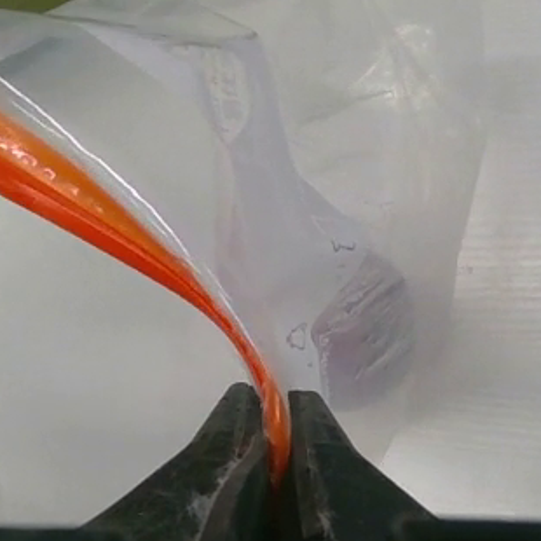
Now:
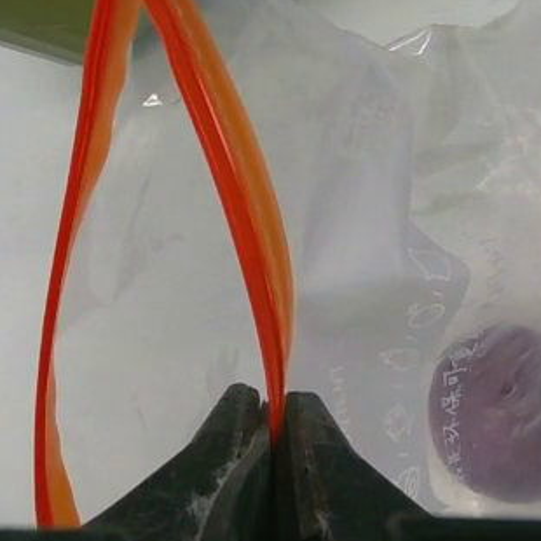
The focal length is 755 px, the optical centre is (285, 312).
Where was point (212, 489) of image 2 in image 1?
on the gripper
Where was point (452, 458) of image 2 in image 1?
hidden
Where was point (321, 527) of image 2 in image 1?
on the gripper
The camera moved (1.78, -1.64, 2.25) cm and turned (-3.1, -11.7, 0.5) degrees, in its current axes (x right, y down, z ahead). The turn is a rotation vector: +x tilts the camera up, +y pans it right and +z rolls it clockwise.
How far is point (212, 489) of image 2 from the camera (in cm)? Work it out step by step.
Match in image 1: it moves with the camera, so can't triangulate
Estimated depth: about 9.4 cm
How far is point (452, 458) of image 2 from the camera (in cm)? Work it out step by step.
Match in image 1: hidden, so can't triangulate
Estimated depth: about 35.9 cm
